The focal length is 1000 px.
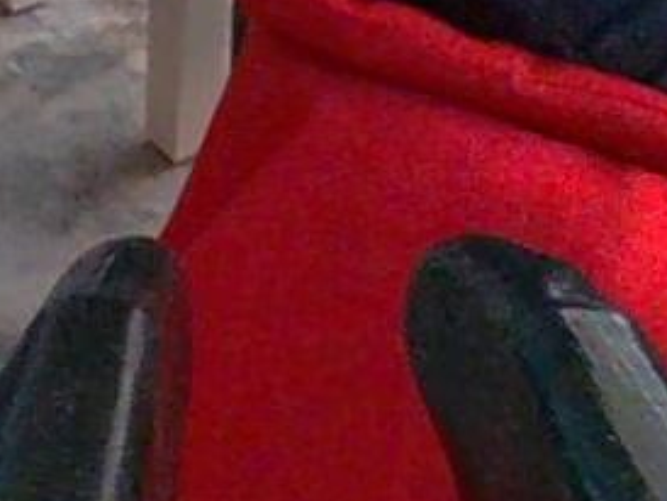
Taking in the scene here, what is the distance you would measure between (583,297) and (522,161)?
17.4 cm

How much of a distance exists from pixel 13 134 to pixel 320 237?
2.210ft

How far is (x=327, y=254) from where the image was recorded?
10.53 inches

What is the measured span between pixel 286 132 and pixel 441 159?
0.181ft

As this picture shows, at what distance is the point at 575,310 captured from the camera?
79mm

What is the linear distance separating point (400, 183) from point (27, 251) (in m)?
0.599

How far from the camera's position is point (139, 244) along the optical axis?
0.315 feet

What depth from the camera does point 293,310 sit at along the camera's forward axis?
0.269 m

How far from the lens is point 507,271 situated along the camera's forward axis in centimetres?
8.8

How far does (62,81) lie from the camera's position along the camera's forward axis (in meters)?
0.923

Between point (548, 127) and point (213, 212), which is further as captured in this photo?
point (213, 212)

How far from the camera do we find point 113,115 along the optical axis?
90.2 cm

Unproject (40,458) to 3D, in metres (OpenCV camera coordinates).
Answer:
(-0.019, 0.013, 0.062)

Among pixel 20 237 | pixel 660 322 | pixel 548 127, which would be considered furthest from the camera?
pixel 20 237

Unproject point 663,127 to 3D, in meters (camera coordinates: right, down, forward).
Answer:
(0.079, -0.030, 0.246)

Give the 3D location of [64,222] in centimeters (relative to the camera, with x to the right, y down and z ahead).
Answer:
(-22.8, -2.4, 81.9)

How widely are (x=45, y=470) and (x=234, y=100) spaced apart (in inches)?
10.79

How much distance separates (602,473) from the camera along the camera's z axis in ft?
0.215

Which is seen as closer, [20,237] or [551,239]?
[551,239]

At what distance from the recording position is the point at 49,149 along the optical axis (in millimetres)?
866

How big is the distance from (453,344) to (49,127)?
84.2cm

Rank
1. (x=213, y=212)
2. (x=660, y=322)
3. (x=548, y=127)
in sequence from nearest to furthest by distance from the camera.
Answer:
(x=660, y=322) < (x=548, y=127) < (x=213, y=212)

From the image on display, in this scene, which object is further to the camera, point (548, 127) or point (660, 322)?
point (548, 127)
